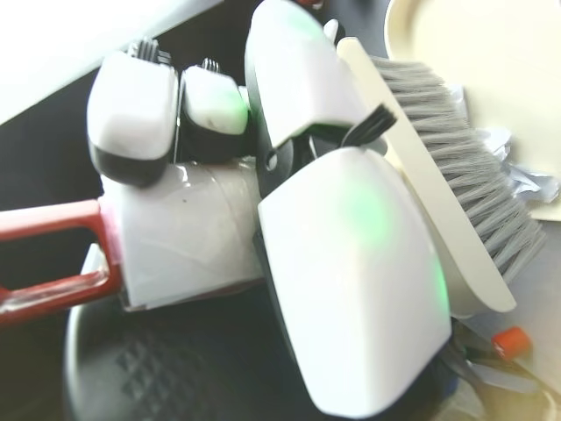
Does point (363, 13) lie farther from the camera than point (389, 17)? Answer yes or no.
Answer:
yes
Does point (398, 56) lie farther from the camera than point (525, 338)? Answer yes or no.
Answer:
no
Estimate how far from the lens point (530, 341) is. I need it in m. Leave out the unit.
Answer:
0.286
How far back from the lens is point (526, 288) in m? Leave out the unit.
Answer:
0.254
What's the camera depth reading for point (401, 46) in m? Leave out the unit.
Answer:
0.252
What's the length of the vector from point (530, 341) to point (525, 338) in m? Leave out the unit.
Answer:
0.006
